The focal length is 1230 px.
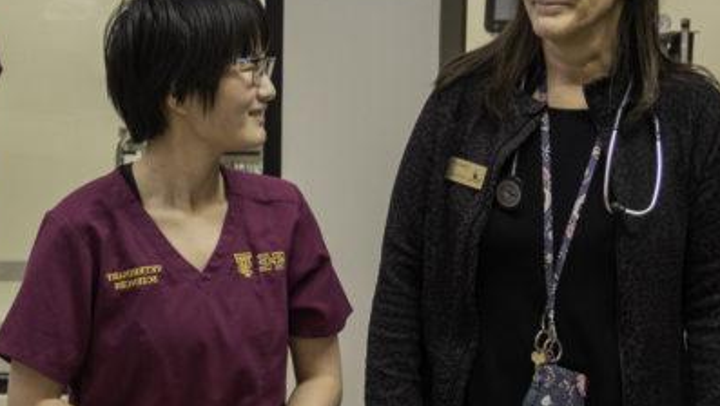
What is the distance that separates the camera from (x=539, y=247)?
1.58 meters

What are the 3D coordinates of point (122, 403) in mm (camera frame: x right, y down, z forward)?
(-273, 231, 1414)

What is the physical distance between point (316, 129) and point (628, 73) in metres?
1.36

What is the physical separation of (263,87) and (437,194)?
0.31 m

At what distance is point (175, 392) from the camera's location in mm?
1395

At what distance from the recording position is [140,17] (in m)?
1.40

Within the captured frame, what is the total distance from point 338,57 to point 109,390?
160 cm

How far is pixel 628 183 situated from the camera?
5.15 feet

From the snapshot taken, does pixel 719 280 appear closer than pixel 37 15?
Yes

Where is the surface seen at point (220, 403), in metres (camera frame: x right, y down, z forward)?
(-0.16, 0.23, 1.41)

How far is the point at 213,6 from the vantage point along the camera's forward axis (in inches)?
55.7

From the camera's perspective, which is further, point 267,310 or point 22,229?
point 22,229

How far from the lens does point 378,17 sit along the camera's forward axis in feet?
9.45

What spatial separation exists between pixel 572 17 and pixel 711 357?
1.55ft

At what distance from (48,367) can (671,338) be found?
0.78 metres

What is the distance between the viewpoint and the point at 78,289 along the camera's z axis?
139 centimetres

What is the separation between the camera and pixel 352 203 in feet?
9.65

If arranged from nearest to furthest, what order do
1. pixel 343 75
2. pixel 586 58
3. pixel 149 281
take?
pixel 149 281 < pixel 586 58 < pixel 343 75

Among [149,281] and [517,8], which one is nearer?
[149,281]

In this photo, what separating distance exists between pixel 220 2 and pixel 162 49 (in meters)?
0.09

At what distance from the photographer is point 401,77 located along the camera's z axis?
2891 mm

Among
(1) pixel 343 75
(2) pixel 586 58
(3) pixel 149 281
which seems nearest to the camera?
(3) pixel 149 281

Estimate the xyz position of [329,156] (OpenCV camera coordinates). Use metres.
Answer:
(-0.07, -0.11, 2.92)
